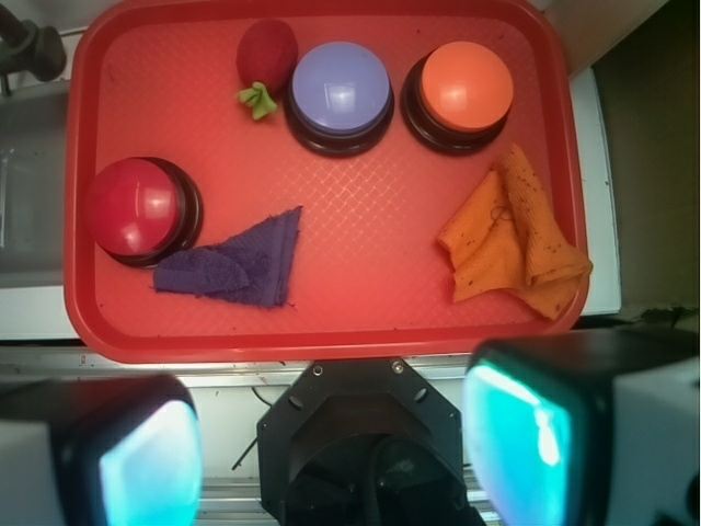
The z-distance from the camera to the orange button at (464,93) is 10.2 inches.
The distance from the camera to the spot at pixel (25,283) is 11.8 inches.
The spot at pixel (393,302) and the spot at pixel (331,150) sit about 5.1 inches from each other.
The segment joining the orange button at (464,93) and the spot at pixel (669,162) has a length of 6.6 inches.
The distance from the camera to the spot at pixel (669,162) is 9.8 inches.
